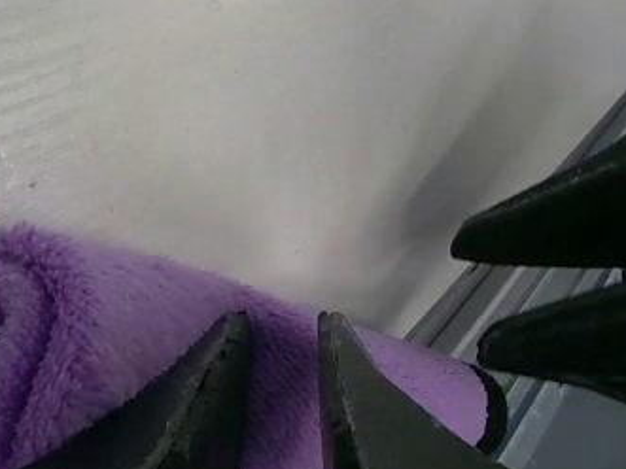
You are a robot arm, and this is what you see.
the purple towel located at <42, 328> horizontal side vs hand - Left.
